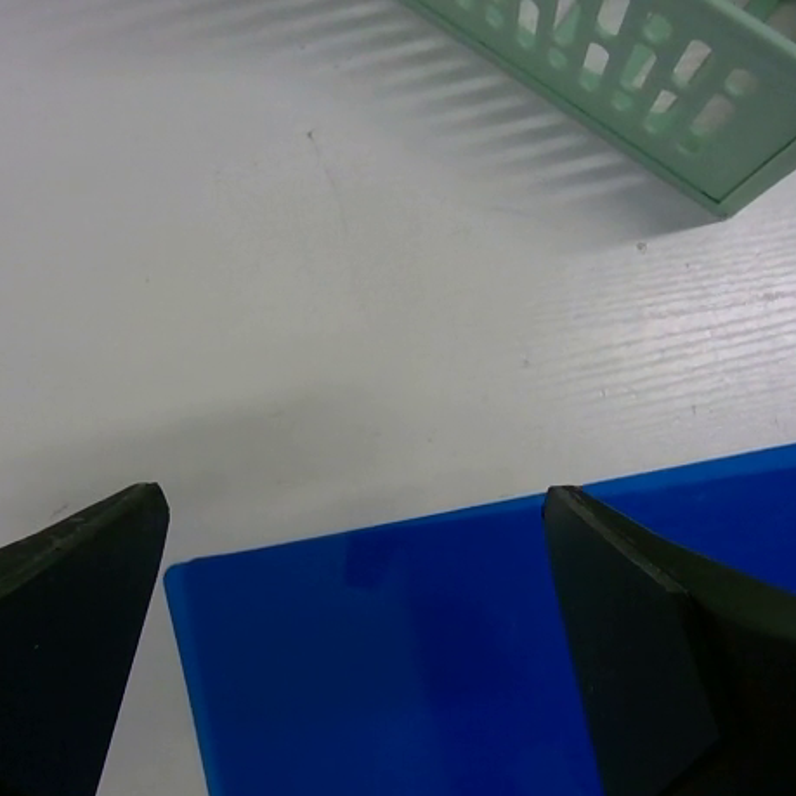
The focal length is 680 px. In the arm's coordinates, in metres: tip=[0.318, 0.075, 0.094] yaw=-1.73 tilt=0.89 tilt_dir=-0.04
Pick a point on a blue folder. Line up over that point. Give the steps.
Blue folder: at (380, 677)
Spot straight below the gripper: (405, 470)
Offset right in the image ≈ -0.009 m
Offset up in the image ≈ -0.075 m
Image right, in the arm's axes = (cos(yaw), sin(yaw)) = (cos(-1.73), sin(-1.73)) = (-0.159, -0.987)
Image up, in the arm's axes = (-sin(yaw), cos(yaw)) = (0.987, -0.159)
Move = offset right × image right + offset up × image up = -0.009 × (-0.159, -0.987) + (-0.075) × (0.987, -0.159) = (-0.073, 0.021) m
New position = tip + move = (0.318, 0.075) + (-0.073, 0.021) = (0.245, 0.096) m
Length of the move = √((-0.073)² + 0.021²) = 0.076 m
Lined up already (within 0.02 m)? 0.076 ≥ 0.02, so no
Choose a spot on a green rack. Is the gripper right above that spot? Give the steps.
Green rack: at (718, 94)
Spot straight below the gripper: (405, 470)
Offset right in the image ≈ 0.088 m
Offset up in the image ≈ 0.097 m
Image right, in the arm's axes = (cos(yaw), sin(yaw)) = (cos(-1.73), sin(-1.73)) = (-0.159, -0.987)
Image up, in the arm's axes = (-sin(yaw), cos(yaw)) = (0.987, -0.159)
Move = offset right × image right + offset up × image up = 0.088 × (-0.159, -0.987) + 0.097 × (0.987, -0.159) = (0.082, -0.102) m
New position = tip + move = (0.318, 0.075) + (0.082, -0.102) = (0.400, -0.027) m
Length of the move = √(0.082² + (-0.102)²) = 0.131 m
Lined up (within 0.02 m)? 0.131 ≥ 0.02, so no
